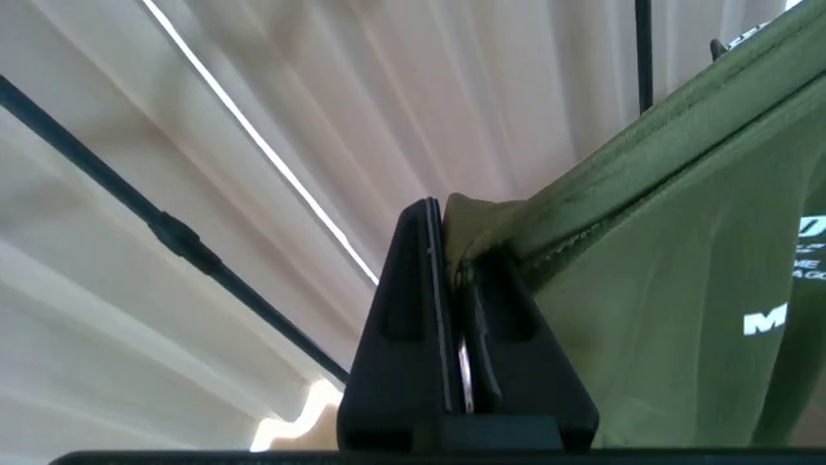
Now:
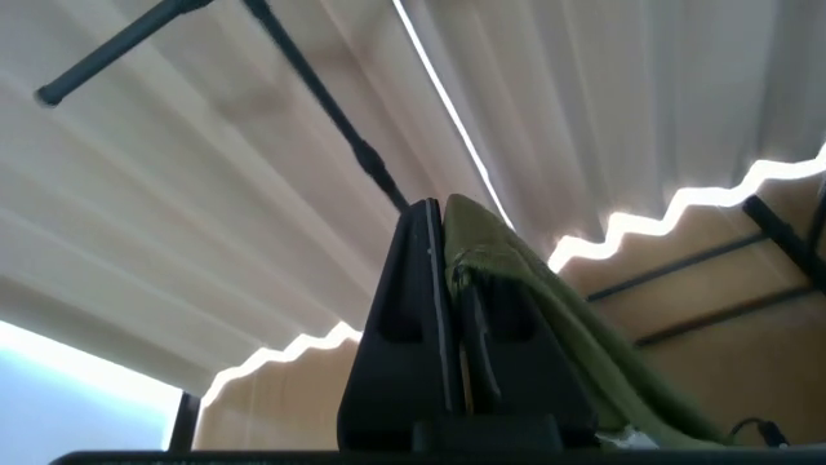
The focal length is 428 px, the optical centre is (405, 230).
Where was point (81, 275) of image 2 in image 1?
out of view
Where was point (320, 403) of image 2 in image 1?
out of view
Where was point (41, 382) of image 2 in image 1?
out of view
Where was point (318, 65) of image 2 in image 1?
[109, 142]
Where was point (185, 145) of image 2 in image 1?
out of view
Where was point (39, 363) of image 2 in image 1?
out of view
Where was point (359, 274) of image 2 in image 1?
[226, 393]
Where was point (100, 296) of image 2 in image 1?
out of view
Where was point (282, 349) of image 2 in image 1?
out of view
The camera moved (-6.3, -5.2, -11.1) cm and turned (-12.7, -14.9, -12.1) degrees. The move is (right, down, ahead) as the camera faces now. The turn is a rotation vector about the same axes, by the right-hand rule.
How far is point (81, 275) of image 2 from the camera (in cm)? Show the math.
In image 1: out of view, so can't triangulate
Estimated depth ≈ 116.2 cm
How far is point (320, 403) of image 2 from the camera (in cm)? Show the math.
In image 1: out of view, so can't triangulate
Estimated depth ≈ 151.1 cm
